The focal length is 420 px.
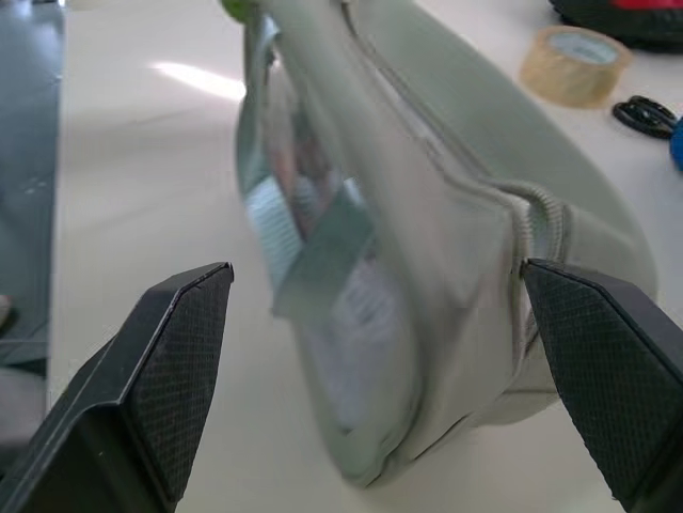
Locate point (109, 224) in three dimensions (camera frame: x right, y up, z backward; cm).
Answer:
(-17.2, 2.4, -31.7)

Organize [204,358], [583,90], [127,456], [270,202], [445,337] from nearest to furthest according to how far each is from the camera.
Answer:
1. [127,456]
2. [204,358]
3. [445,337]
4. [270,202]
5. [583,90]

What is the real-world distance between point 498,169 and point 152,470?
12.5 cm

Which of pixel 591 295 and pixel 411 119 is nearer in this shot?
pixel 591 295

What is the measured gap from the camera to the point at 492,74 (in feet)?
0.520

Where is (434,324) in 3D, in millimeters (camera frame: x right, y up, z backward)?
(23, -16, -101)

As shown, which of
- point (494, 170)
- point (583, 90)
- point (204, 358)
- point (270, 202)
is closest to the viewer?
point (204, 358)

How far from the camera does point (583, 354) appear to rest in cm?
7.8

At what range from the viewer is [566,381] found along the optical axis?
0.084 m

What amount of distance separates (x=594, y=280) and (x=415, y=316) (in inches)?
1.52

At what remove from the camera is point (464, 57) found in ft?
0.538

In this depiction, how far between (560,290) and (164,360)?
7.6cm

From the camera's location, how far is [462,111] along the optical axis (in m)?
0.154

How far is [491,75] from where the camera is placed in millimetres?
158

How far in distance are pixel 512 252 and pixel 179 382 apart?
0.271 ft

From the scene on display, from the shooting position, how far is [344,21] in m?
0.176

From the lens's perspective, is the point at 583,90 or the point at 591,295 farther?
the point at 583,90

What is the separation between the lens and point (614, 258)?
0.109 m

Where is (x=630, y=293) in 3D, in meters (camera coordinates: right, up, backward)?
(0.051, -0.007, -0.074)

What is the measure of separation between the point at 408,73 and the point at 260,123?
0.091m

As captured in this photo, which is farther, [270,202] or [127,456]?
[270,202]

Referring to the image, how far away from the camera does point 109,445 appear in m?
0.056
